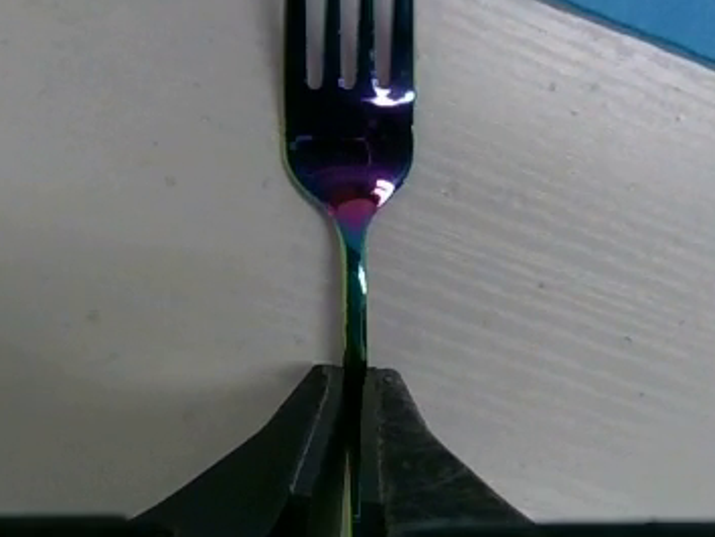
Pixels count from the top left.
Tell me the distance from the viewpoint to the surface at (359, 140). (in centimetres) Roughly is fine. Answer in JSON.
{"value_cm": 14}
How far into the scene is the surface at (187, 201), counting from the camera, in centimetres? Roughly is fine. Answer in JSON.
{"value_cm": 15}
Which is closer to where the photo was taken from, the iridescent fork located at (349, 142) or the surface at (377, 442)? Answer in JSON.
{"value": "surface at (377, 442)"}
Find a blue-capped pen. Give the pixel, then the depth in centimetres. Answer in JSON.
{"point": null, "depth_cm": null}
